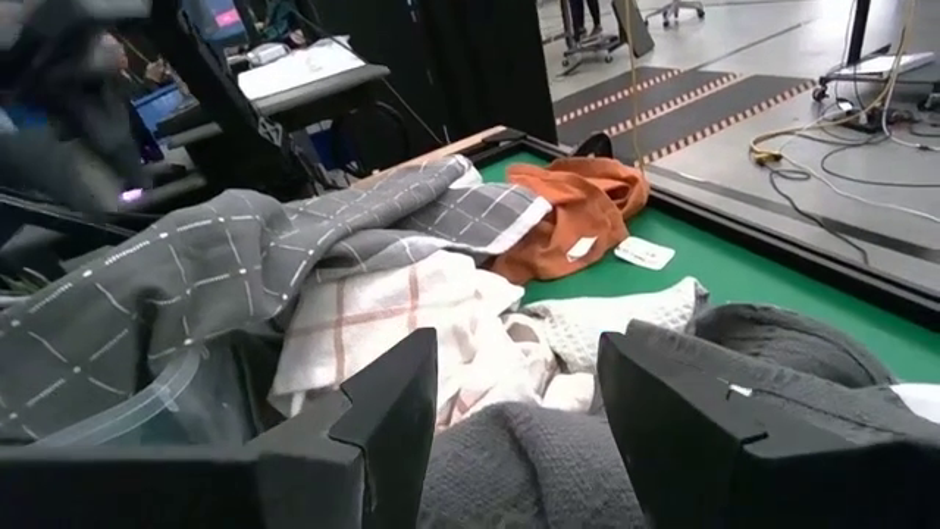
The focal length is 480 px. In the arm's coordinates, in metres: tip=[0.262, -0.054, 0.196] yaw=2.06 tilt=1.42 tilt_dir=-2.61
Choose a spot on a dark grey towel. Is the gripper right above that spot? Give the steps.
Dark grey towel: pixel (526, 470)
Where the gripper would land: (562, 492)
Error right in the image ≈ -0.012 m
Error up in the image ≈ 0.022 m
Image right, in the arm's axes = (cos(yaw), sin(yaw)) = (cos(2.06), sin(2.06)) = (-0.470, 0.883)
Image up, in the arm's axes = (-sin(yaw), cos(yaw)) = (-0.883, -0.470)
Move = error right × image right + error up × image up = -0.012 × (-0.470, 0.883) + 0.022 × (-0.883, -0.470) = (-0.014, -0.021) m
Target = tip + move = (0.262, -0.054) + (-0.014, -0.021) = (0.248, -0.075) m
Distance to move = √((-0.014)² + (-0.021)²) = 0.025 m
Lined up (within 0.02 m)? 0.025 ≥ 0.02, so no
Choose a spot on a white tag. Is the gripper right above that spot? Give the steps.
White tag: pixel (651, 256)
Where the gripper would land: (562, 492)
Error right in the image ≈ 0.116 m
Error up in the image ≈ 0.319 m
Image right, in the arm's axes = (cos(yaw), sin(yaw)) = (cos(2.06), sin(2.06)) = (-0.470, 0.883)
Image up, in the arm's axes = (-sin(yaw), cos(yaw)) = (-0.883, -0.470)
Move = error right × image right + error up × image up = 0.116 × (-0.470, 0.883) + 0.319 × (-0.883, -0.470) = (-0.336, -0.048) m
Target = tip + move = (0.262, -0.054) + (-0.336, -0.048) = (-0.074, -0.102) m
Distance to move = √((-0.336)² + (-0.048)²) = 0.339 m
Lined up (within 0.02 m)? 0.339 ≥ 0.02, so no
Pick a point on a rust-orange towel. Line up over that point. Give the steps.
Rust-orange towel: pixel (595, 190)
Where the gripper would land: (562, 492)
Error right in the image ≈ 0.081 m
Error up in the image ≈ 0.377 m
Image right, in the arm's axes = (cos(yaw), sin(yaw)) = (cos(2.06), sin(2.06)) = (-0.470, 0.883)
Image up, in the arm's axes = (-sin(yaw), cos(yaw)) = (-0.883, -0.470)
Move = error right × image right + error up × image up = 0.081 × (-0.470, 0.883) + 0.377 × (-0.883, -0.470) = (-0.371, -0.106) m
Target = tip + move = (0.262, -0.054) + (-0.371, -0.106) = (-0.109, -0.160) m
Distance to move = √((-0.371)² + (-0.106)²) = 0.386 m
Lined up before moving (within 0.02 m)? 0.386 ≥ 0.02, so no
